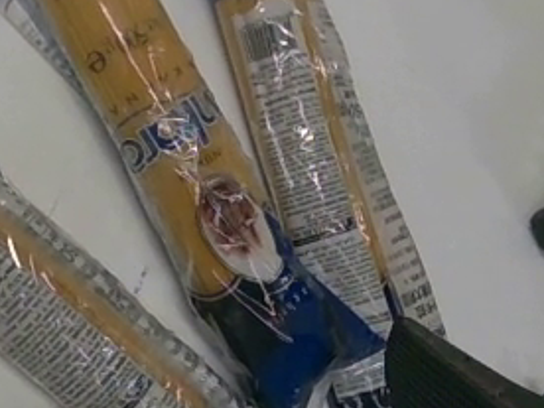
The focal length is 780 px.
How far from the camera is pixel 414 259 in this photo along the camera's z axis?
428 millimetres

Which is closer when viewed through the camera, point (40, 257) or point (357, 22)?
point (40, 257)

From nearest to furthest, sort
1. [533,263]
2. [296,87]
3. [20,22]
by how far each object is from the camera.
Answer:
[20,22]
[296,87]
[533,263]

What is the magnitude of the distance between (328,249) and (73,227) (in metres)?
0.130

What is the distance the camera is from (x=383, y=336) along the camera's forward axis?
0.403m

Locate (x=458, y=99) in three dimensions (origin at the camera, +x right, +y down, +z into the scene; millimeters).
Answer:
(120, -67, 522)

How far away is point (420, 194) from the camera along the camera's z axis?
48.3 centimetres

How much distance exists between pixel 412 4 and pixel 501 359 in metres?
0.232

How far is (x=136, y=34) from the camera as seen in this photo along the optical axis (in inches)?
13.47

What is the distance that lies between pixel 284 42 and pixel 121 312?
0.167m

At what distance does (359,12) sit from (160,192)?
0.672 ft

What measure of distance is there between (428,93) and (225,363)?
0.233 metres

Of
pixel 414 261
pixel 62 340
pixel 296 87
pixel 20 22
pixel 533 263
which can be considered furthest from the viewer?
pixel 533 263

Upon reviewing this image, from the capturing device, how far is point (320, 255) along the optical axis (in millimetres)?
399

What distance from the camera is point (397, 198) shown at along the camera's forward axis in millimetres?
472

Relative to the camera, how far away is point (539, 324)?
52.2 centimetres

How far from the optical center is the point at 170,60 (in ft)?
1.150

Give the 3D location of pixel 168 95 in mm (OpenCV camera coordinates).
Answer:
(-47, -48, 346)

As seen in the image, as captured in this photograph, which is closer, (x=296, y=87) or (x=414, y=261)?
(x=296, y=87)

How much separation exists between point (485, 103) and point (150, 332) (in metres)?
0.313

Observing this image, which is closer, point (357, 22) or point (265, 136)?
point (265, 136)

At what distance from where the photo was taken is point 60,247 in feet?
1.005

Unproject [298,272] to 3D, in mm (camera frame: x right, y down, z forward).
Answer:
(12, 33, 365)
